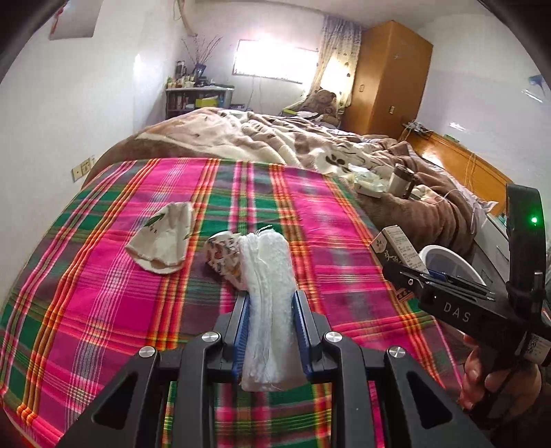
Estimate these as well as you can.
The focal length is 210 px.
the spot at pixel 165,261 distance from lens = 0.210 metres
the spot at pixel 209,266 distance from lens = 0.227 metres
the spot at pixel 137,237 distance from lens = 0.203 metres
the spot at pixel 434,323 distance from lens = 0.208 metres
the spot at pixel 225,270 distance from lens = 0.210 metres
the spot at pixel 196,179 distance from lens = 0.371 metres
